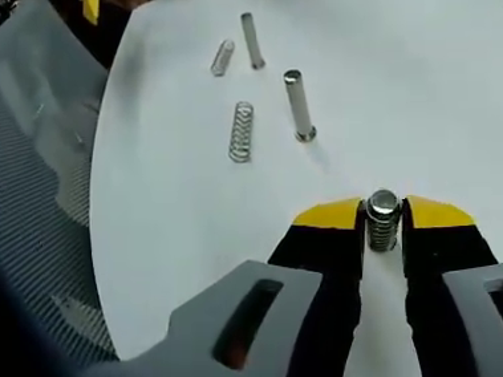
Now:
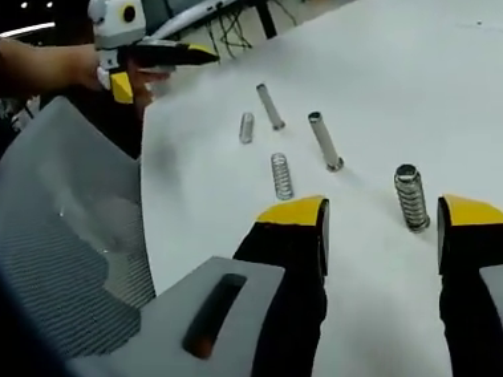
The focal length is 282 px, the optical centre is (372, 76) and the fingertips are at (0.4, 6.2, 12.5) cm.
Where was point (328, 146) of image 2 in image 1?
[302, 112]
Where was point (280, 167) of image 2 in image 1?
[244, 119]
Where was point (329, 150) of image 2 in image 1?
[303, 116]
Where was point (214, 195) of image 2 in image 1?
[167, 133]
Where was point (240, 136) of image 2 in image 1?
[213, 66]
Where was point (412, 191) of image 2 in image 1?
[386, 227]
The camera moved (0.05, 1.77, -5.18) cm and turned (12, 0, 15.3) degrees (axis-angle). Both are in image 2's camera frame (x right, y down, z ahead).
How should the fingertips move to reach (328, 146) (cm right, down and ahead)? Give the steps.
Match in image 1: (302, 112)
Lens distortion: small
With the camera's turn undone = (302, 112) rotated by (-12, 0, -15.3) degrees = (319, 193)
Disparity in y = 193 - 146 = 47 px
Pixels from centre = 193 - 76 = 117 px
Depth = (focal length · move down - pixels from centre · move ahead) / disparity = (282 · 1.77 - 117 · (-5.18)) / 47 = (499.14 - (-606.06)) / 47 = 1105.2 / 47 = 23.5 cm
Right of the camera ≈ -3.8 cm
Down from the camera ≈ 6.0 cm
From the fingertips = (right, down, depth) - fingertips = (-3.8, 6.0, 23.5) - (0.4, 6.2, 12.5) = (-4.2, -0.2, 11.0) cm
Between the fingers? no
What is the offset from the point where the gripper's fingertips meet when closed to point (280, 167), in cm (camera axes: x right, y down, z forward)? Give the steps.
Match in image 1: (244, 119)
Lens distortion: noticeable, but triangulation still works here
With the camera's turn undone = (244, 119) rotated by (-12, 0, -15.3) degrees = (260, 217)
Disparity in y = 217 - 167 = 50 px
Pixels from centre = 217 - 76 = 141 px
Depth = (focal length · move down - pixels from centre · move ahead) / disparity = (282 · 1.77 - 141 · (-5.18)) / 50 = (499.14 - (-730.38)) / 50 = 1229.52 / 50 = 24.6 cm
Right of the camera ≈ -8.7 cm
Down from the camera ≈ 8.6 cm
From the fingertips = (right, down, depth) - fingertips = (-8.7, 8.6, 24.6) - (0.4, 6.2, 12.5) = (-9.1, 2.4, 12.1) cm
Between the fingers? no
